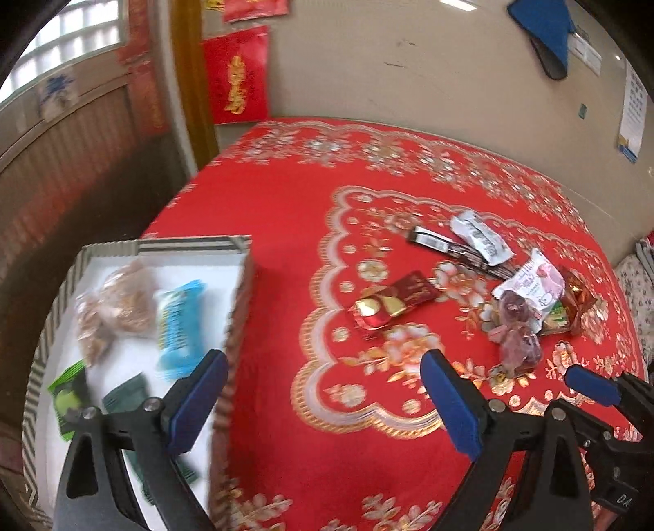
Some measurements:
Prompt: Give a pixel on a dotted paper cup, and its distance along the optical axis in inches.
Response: This photo doesn't show any dotted paper cup.

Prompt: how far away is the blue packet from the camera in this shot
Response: 6.1 inches or so.

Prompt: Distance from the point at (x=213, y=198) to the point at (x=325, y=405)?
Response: Somewhere around 10.9 inches.

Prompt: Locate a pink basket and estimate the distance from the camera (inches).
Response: This photo doesn't show any pink basket.

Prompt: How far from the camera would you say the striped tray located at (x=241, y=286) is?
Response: 6.8 inches from the camera.

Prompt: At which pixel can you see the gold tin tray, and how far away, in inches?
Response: I can't spot any gold tin tray.

